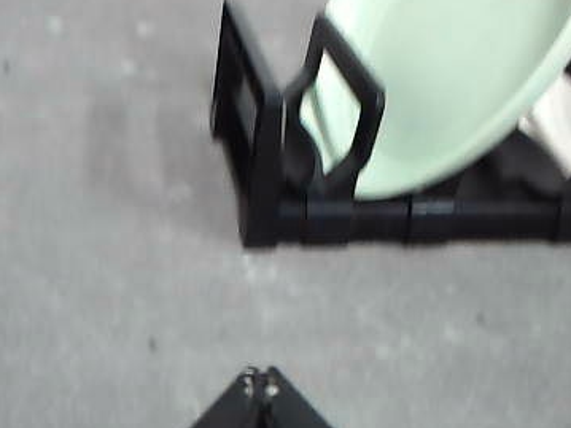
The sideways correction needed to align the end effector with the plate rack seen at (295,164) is 0.018 m right.
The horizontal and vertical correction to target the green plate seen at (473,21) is 0.104 m right and 0.050 m up.
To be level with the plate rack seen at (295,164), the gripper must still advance 0.243 m.
